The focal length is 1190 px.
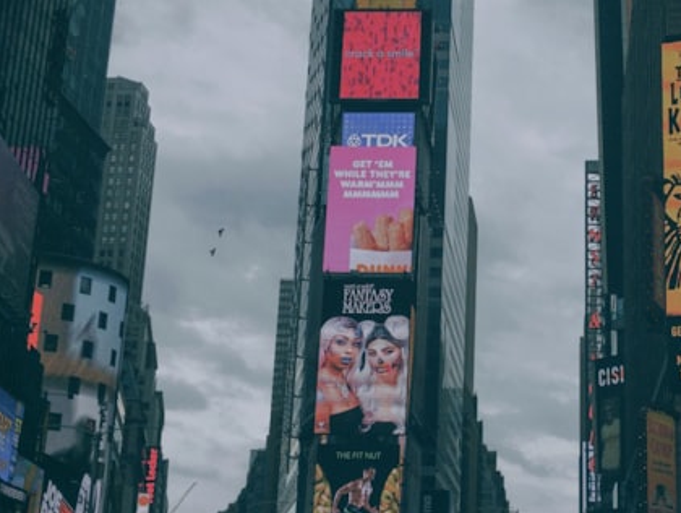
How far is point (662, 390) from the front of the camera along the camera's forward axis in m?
70.3

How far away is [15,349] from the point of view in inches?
2994

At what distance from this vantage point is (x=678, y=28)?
72.2 m

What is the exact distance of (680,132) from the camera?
34.4 meters

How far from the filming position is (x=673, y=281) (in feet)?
117

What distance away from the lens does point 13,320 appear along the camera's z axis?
248ft

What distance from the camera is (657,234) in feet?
154
